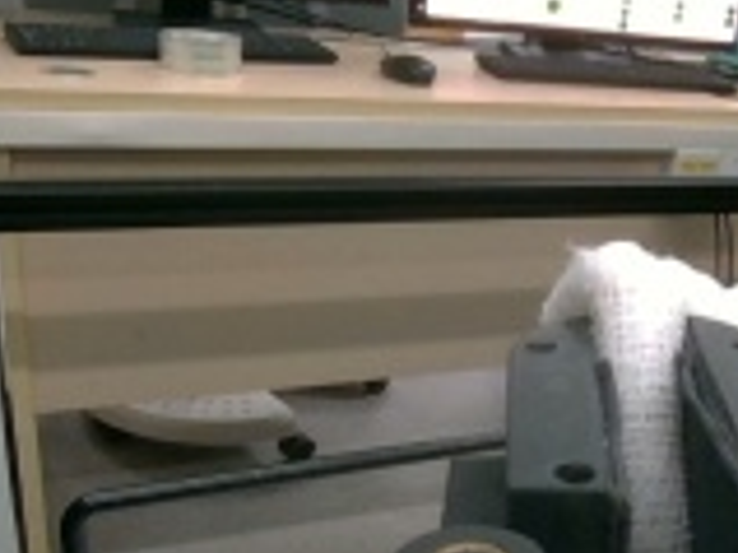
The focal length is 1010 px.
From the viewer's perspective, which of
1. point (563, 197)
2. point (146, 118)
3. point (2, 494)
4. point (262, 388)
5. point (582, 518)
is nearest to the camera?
point (582, 518)

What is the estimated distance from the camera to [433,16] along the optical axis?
5.543 feet

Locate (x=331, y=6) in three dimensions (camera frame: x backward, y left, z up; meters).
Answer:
(-1.737, 0.053, 0.446)

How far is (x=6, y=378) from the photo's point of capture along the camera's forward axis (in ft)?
4.24

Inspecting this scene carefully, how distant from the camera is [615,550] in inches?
2.99

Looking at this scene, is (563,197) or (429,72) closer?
(563,197)

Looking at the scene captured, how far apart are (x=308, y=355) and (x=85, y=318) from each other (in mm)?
300

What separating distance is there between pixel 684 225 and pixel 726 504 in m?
1.55

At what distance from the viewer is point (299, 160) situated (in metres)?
1.30

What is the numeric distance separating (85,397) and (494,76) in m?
0.75

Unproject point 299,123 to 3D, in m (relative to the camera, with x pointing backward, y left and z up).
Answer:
(-1.271, 0.078, 0.185)

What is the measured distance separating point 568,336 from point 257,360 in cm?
133.4

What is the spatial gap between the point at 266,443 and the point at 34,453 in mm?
557

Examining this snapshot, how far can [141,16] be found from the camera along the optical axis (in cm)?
164.1

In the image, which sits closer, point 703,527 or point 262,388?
point 703,527

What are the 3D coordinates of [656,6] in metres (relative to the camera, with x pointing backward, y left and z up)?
(-1.748, -0.510, 0.475)

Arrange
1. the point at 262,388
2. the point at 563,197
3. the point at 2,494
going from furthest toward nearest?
the point at 262,388 → the point at 2,494 → the point at 563,197

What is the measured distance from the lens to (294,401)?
2044mm

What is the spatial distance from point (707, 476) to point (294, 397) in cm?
199.5

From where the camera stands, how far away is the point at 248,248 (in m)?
1.37

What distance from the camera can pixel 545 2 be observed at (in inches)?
67.39

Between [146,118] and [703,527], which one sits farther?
[146,118]

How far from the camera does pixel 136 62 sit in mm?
1373
